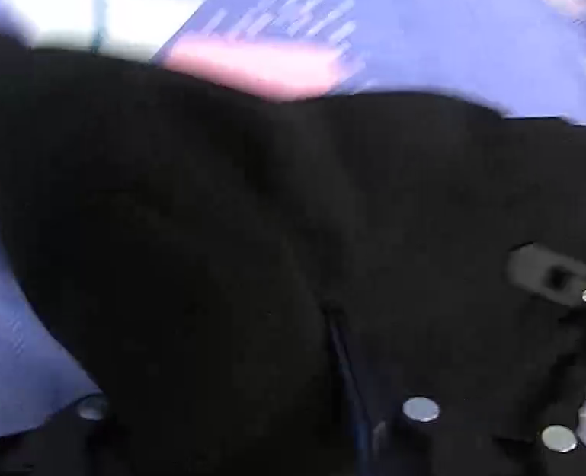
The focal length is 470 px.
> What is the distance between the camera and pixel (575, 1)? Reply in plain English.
The distance from the camera to pixel (575, 1) is 53.6 centimetres.
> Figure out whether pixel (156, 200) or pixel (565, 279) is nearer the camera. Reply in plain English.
Comparing pixel (565, 279) with pixel (156, 200), the nearer to the camera is pixel (156, 200).
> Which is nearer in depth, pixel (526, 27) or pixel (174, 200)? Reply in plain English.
Of the two, pixel (526, 27) and pixel (174, 200), the one nearest the camera is pixel (174, 200).
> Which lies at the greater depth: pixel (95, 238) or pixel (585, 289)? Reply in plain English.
Of pixel (95, 238) and pixel (585, 289), the one farther from the camera is pixel (585, 289).
